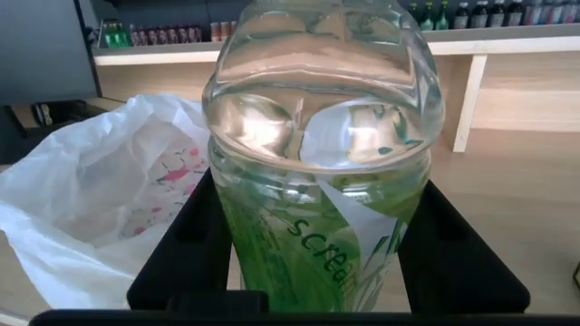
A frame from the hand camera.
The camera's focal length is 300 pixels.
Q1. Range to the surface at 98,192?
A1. 14.6 inches

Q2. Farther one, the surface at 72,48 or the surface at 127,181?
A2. the surface at 72,48

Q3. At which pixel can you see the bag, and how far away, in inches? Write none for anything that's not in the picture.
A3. 100,208, 14.6 inches

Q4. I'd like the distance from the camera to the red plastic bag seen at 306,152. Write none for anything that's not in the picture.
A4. none

